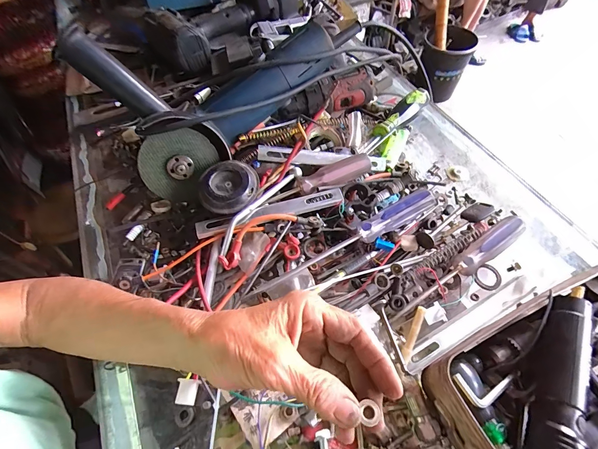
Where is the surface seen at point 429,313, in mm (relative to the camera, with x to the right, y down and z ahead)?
(130, 89, 306)

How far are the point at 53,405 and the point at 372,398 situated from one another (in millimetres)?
339

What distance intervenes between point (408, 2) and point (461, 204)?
233.3 cm

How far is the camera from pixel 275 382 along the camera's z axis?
181mm

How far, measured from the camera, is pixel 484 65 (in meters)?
2.305

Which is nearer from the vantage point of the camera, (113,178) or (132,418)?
(132,418)

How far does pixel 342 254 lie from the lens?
0.350 m

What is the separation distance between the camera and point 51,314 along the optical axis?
27.0 centimetres

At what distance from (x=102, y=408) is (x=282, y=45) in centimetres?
43.5

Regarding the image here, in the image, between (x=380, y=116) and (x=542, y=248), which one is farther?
(x=380, y=116)

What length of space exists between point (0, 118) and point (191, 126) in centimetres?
151.4

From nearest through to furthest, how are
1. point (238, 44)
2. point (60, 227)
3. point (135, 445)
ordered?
1. point (135, 445)
2. point (238, 44)
3. point (60, 227)

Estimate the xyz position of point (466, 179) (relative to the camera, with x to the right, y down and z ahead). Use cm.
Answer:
(22.2, -6.0, 40.7)

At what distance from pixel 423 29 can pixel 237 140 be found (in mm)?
2442

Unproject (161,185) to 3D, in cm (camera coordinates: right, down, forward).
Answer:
(-16.6, -4.7, 36.9)

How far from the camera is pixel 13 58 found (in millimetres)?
1219

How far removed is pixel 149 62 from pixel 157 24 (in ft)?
0.283

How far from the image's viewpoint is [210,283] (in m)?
0.316

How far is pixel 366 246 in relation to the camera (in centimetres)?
34.8

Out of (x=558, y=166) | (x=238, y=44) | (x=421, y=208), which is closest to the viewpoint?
(x=421, y=208)

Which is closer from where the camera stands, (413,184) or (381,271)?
(381,271)

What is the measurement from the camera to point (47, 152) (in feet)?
4.807

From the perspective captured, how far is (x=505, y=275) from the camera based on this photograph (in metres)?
0.330
